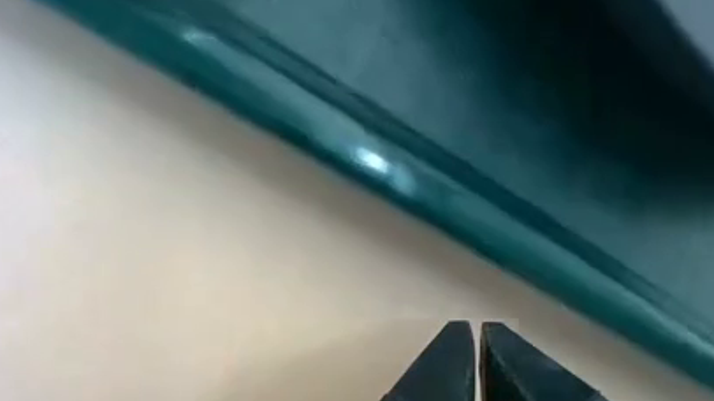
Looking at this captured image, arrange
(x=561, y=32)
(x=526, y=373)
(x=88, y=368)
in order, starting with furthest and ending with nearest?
1. (x=561, y=32)
2. (x=88, y=368)
3. (x=526, y=373)

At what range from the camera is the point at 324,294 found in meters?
0.125

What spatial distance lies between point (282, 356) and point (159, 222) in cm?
3.7

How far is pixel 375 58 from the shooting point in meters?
0.133

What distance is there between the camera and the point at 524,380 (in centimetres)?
7.4

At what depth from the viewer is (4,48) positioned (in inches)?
4.48

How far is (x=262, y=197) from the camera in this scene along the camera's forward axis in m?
0.124

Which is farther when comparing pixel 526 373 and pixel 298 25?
pixel 298 25

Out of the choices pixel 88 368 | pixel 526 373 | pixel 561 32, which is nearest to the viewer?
pixel 526 373

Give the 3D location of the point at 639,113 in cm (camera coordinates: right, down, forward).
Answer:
(7.8, -2.4, 15.2)

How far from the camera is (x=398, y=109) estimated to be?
13.2 centimetres

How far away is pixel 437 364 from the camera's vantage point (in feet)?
0.264

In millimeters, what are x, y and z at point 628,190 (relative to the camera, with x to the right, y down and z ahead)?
(74, -3, 149)

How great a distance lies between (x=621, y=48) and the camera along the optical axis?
0.152 meters

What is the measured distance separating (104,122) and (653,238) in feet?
0.449

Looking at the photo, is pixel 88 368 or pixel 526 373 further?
pixel 88 368

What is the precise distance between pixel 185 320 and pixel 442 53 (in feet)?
0.273

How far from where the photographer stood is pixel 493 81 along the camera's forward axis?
14.1 centimetres

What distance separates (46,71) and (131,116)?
1.6cm

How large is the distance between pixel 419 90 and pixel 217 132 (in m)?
0.046

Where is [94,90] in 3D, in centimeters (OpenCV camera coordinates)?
(-5.0, -2.1, 11.7)
